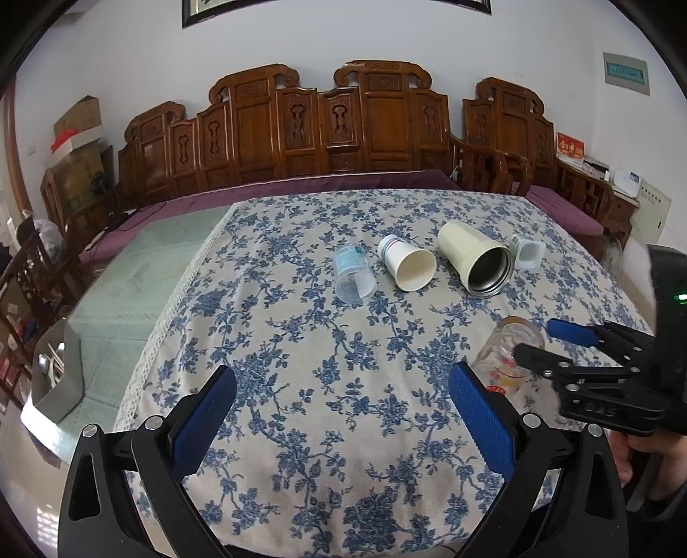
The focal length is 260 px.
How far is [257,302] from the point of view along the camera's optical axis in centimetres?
40.0

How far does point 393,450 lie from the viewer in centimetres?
22.4

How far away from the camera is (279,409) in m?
0.262

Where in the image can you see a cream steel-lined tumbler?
[477, 257]

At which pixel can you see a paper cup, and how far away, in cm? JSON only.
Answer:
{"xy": [408, 263], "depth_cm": 37.5}

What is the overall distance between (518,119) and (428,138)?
2.157 ft

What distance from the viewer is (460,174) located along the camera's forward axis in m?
1.103

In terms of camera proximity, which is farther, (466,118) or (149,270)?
(466,118)

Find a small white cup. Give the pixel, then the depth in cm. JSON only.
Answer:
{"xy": [529, 253], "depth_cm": 41.1}

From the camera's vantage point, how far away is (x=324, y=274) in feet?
1.449

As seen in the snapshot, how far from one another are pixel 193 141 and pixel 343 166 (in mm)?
912

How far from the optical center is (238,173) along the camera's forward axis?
128.4 cm

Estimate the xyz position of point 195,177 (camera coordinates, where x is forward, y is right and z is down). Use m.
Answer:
(1.275, -0.872, -0.674)

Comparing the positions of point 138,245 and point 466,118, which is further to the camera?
point 466,118

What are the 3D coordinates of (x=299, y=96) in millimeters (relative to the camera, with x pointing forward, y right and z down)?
(1104, -230, -1030)

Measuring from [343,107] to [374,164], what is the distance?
36.3cm

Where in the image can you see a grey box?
(58, 377)

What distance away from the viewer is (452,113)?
3.823ft

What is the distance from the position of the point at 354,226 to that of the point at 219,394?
1.695 ft

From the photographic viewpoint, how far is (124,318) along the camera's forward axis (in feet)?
1.266

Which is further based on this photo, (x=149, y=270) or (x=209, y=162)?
(x=209, y=162)
